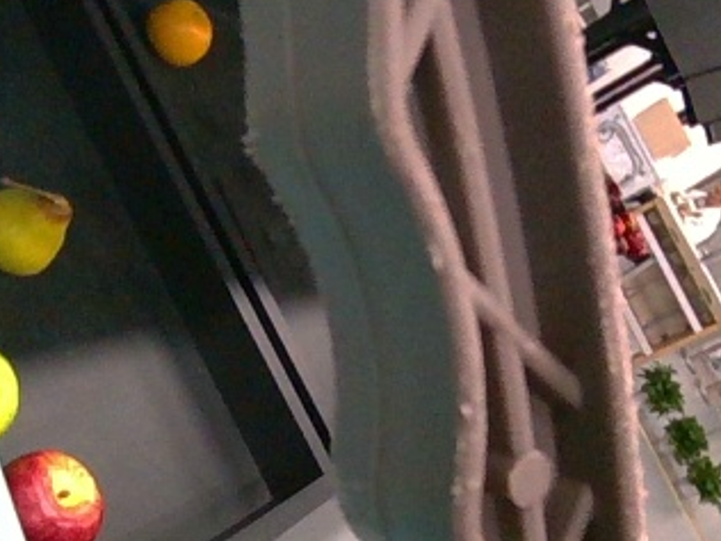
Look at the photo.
Prompt: Camera-to-surface at (124, 83) range? Reply in plain English.
Response: From the lens, the surface at (124, 83) is about 38.8in away.

Prompt: Camera distance of the surface at (176, 432)? Reply in plain English.
Response: From the viewpoint of this photo, the surface at (176, 432) is 34.0in away.

Prompt: Between the surface at (115, 3) and the surface at (617, 503), which is further from where the shot was taken? Reply in plain English.
Response: Comparing the surface at (115, 3) and the surface at (617, 503), the more distant object is the surface at (115, 3).

Prompt: What's the camera's distance to the surface at (409, 227)? Reply in plain English.
Response: The distance from the camera to the surface at (409, 227) is 2.4in.

Prompt: Give me the range from the camera to the surface at (507, 523). Reply in plain English.
Response: The distance between the lens and the surface at (507, 523) is 2.5in.

Prompt: Estimate the camera's range to the surface at (473, 99). Reply in plain English.
Response: Measured from the camera, the surface at (473, 99) is 2.6in away.

